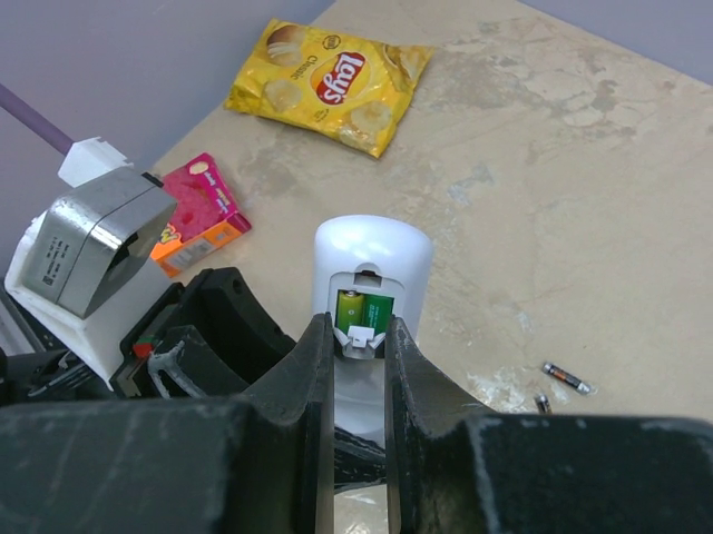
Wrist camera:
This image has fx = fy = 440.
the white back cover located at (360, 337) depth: 16.5cm
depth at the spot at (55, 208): 13.2cm
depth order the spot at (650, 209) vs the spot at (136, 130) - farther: the spot at (136, 130)
